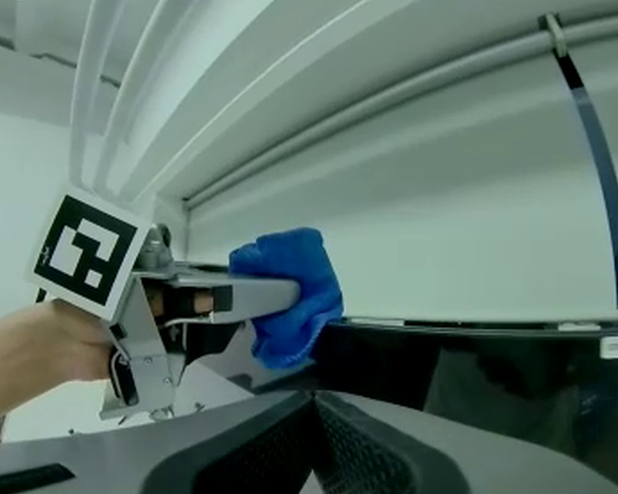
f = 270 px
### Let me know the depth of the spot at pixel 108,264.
13.4 cm

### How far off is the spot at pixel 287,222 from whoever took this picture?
96.5 cm

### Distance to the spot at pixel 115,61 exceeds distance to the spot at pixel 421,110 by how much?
127.2 cm

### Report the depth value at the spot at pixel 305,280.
22.4 cm

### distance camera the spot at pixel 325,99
78.6 cm

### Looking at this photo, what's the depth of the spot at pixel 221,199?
136.4 cm

